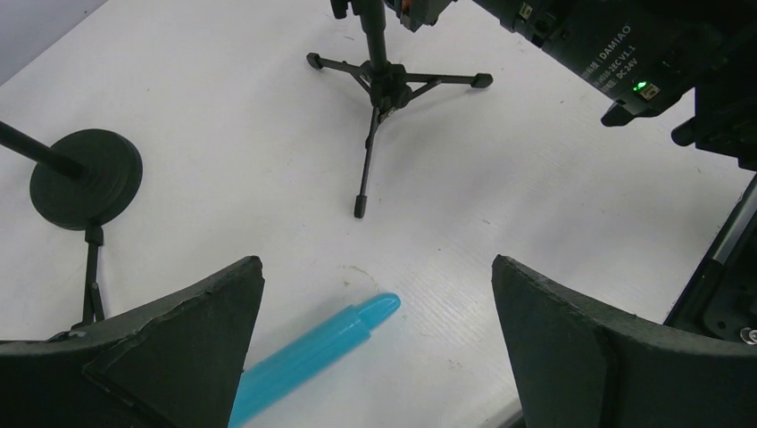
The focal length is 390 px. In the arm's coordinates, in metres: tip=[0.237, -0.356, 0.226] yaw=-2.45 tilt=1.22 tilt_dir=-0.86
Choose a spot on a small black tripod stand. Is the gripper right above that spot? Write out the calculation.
Small black tripod stand: pixel (382, 76)
Spot straight below the gripper: (393, 317)
Error right in the image ~ -0.009 m
Error up in the image ~ 0.210 m
Image right, in the arm's axes = (cos(yaw), sin(yaw)) = (cos(-2.45), sin(-2.45)) = (-0.770, -0.638)
Image up, in the arm's axes = (-sin(yaw), cos(yaw)) = (0.638, -0.770)
Move = error right * image right + error up * image up = -0.009 * (-0.770, -0.638) + 0.210 * (0.638, -0.770) = (0.141, -0.156) m
Goal = tip + move = (0.237, -0.356) + (0.141, -0.156) = (0.378, -0.512) m
Distance to move = sqrt(0.141**2 + (-0.156)**2) = 0.210 m
Lined up (within 0.02 m)? 0.210 >= 0.02, so no
